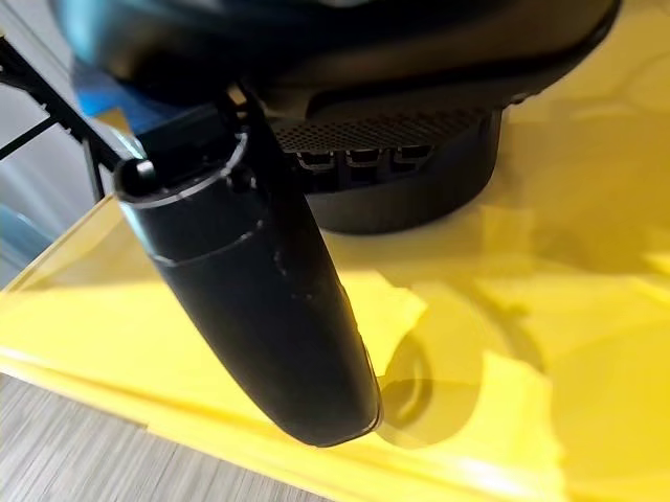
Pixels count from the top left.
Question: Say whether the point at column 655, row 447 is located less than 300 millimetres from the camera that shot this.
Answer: yep

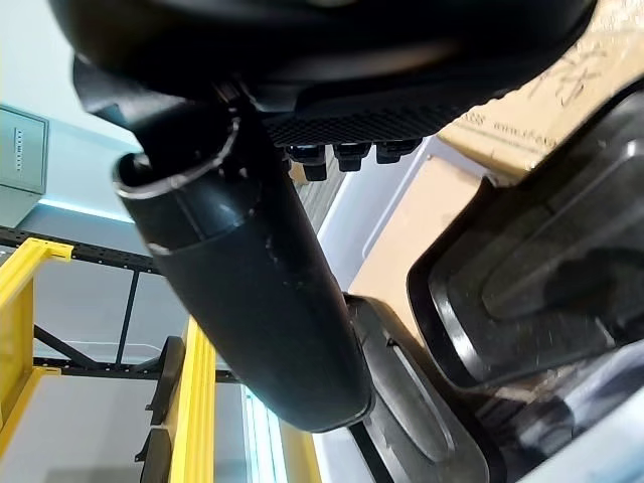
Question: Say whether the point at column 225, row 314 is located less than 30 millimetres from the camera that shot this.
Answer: nope

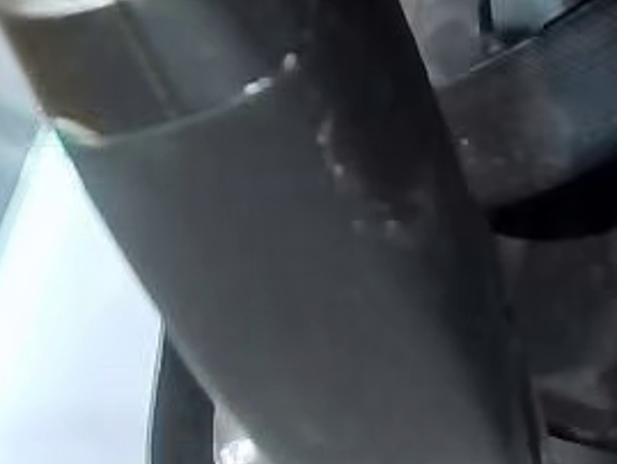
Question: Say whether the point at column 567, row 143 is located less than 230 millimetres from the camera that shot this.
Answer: yep

